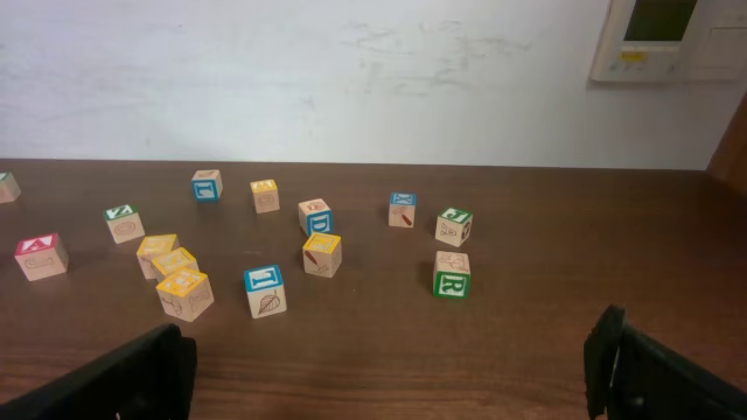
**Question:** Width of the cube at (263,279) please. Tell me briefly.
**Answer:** The cube at (263,279): about 0.03 meters.

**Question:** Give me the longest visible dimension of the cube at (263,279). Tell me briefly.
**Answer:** Roughly 0.04 meters at its longest.

